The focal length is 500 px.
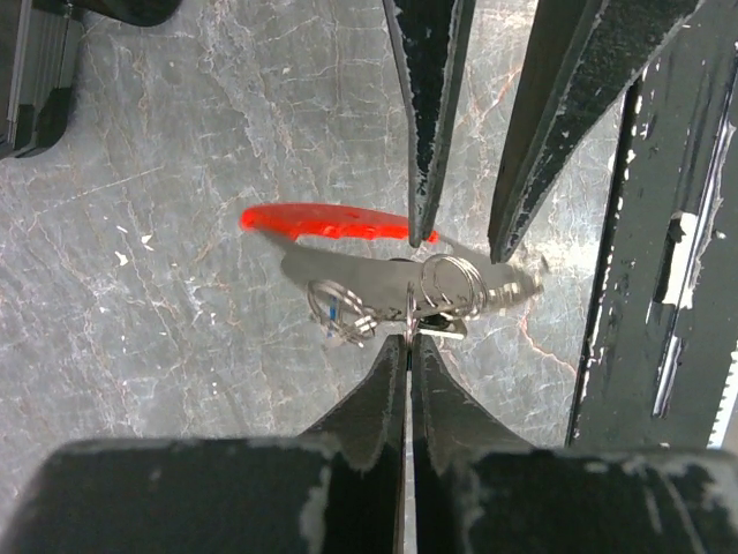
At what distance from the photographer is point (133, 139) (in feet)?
1.159

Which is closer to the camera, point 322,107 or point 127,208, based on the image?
point 322,107

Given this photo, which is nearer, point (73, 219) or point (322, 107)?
point (322, 107)

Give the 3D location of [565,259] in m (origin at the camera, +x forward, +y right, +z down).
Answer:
(0.355, 0.145, -0.013)

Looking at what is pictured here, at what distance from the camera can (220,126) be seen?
34.5cm

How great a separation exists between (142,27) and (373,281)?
0.941ft

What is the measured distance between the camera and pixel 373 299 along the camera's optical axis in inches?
5.38

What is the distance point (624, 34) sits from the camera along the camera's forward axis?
0.253 ft

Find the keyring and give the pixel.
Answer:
(444, 284)

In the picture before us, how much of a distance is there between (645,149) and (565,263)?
95 millimetres

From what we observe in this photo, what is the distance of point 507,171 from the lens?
0.363 feet

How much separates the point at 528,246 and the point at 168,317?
276 millimetres

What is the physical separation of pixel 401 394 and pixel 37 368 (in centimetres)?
42.1

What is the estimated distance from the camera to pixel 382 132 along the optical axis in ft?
1.108

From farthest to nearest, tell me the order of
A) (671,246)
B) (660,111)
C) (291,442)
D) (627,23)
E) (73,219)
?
(73,219)
(671,246)
(660,111)
(627,23)
(291,442)

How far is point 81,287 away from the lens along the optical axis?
0.393m

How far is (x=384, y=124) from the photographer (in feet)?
1.101

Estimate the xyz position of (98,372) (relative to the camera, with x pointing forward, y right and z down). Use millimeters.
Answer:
(416, -214, 76)
